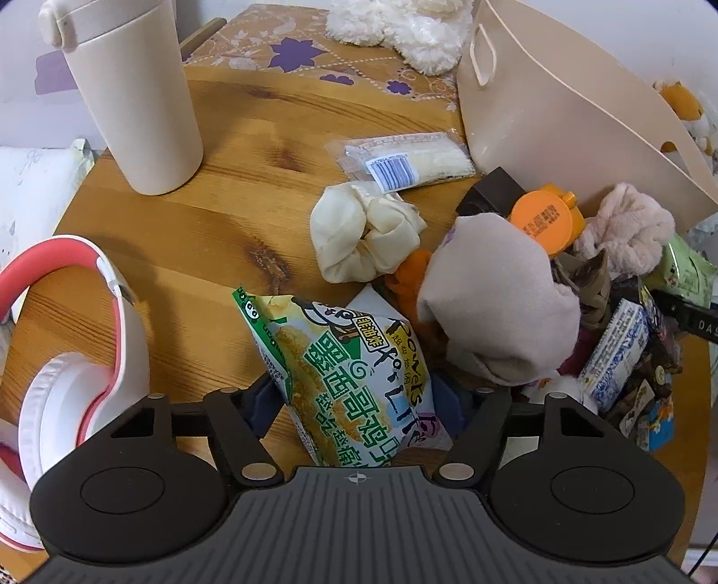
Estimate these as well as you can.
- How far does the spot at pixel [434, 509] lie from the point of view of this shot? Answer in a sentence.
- It's roughly 5.0 centimetres from the lens.
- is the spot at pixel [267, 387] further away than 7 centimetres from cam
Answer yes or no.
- yes
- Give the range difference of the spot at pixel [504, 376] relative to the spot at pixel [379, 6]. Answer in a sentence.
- Depth difference is -11.3 centimetres.
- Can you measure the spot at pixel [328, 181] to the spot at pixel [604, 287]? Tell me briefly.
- About 19.8 centimetres.
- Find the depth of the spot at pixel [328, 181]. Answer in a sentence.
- It's roughly 22.8 centimetres from the lens.
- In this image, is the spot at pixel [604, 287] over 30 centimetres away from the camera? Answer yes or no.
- no
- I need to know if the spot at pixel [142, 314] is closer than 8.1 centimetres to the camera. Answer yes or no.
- no
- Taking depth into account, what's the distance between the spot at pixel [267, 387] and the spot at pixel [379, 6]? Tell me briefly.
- Roughly 36.9 centimetres.
